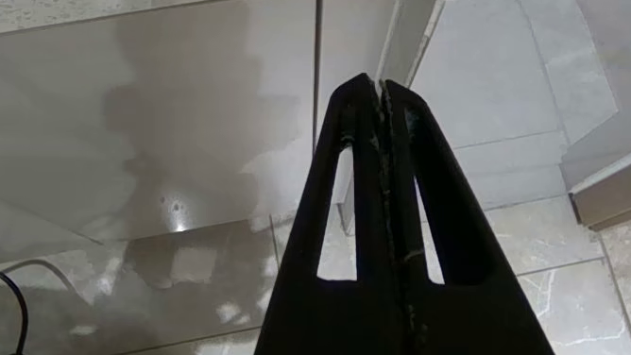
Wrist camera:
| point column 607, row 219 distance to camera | 911 millimetres |
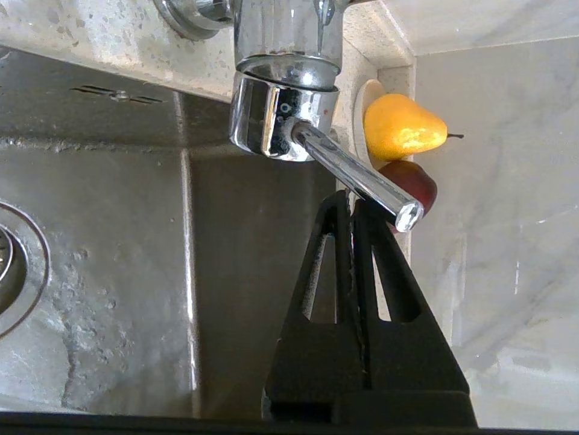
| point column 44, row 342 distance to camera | 387 millimetres |
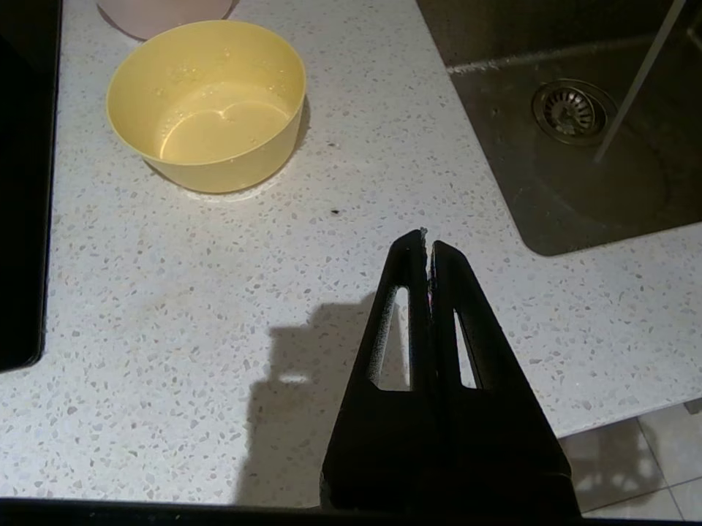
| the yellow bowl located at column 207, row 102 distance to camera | 366 millimetres |
